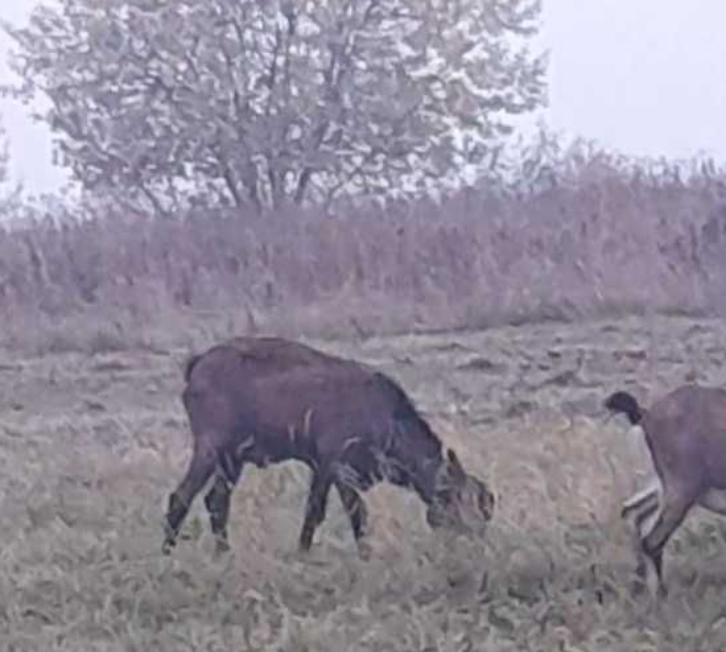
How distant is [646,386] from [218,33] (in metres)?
26.7

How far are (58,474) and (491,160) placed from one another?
3159 centimetres

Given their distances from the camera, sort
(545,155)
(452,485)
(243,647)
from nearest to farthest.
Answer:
1. (243,647)
2. (452,485)
3. (545,155)

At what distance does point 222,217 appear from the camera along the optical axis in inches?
1658

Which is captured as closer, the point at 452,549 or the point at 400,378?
the point at 452,549

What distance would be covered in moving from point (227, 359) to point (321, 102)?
33.2 metres

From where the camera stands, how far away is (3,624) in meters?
14.2

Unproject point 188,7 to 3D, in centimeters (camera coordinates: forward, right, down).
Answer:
(5072, -232, -422)

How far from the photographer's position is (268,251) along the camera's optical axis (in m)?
37.8

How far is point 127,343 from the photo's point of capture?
3159 cm

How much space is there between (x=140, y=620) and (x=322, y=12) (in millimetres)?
36778

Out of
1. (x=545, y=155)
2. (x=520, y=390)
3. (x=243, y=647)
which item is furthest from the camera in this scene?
(x=545, y=155)

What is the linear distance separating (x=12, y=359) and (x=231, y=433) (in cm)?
1432

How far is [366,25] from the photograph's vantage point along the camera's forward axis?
5167 centimetres

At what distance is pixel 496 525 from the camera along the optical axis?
1594cm

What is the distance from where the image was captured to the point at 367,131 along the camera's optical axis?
51.2 metres

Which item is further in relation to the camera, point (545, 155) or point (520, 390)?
point (545, 155)

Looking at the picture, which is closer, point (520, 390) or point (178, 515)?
point (178, 515)

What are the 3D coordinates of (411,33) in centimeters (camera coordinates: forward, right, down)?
(5163, 65, -394)

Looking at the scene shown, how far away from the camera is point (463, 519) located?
1614cm

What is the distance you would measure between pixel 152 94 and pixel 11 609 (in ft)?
120

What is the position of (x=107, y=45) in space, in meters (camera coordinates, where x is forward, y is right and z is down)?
(51.34, -3.42, -3.76)

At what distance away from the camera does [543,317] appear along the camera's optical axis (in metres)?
31.7
